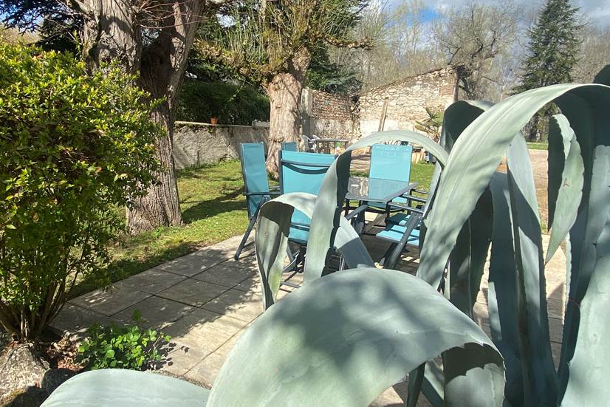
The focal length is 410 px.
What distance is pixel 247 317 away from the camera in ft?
10.5

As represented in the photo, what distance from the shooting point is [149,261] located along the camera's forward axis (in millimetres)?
4259

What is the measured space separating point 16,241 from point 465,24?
1379 inches

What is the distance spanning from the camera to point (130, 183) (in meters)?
2.50

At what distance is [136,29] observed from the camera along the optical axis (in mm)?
4362

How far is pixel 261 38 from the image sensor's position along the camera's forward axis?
1005 cm

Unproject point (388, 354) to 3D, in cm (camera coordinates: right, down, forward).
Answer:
(11, 20, 56)

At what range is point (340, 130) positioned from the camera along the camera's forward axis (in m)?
22.6

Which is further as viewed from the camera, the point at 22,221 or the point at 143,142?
the point at 143,142

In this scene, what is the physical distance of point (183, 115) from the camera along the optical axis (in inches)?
499

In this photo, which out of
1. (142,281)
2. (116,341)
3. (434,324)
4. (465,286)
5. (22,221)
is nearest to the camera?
(434,324)

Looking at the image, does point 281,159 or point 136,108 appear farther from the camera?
point 281,159

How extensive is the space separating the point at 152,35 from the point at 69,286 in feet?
12.3

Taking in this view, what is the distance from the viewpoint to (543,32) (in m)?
34.7

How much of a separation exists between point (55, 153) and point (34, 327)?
48.0 inches

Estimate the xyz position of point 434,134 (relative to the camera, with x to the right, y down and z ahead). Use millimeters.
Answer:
(5498, -2982, 18134)

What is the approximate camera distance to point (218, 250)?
16.1ft

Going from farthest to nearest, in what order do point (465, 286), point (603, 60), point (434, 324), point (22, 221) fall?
point (603, 60) → point (22, 221) → point (465, 286) → point (434, 324)

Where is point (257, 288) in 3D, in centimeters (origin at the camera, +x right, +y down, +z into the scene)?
(-44, 76, 370)

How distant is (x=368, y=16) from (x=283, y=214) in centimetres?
1237

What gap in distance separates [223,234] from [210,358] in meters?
3.02

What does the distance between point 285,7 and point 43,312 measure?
906cm

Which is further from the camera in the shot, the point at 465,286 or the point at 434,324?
the point at 465,286
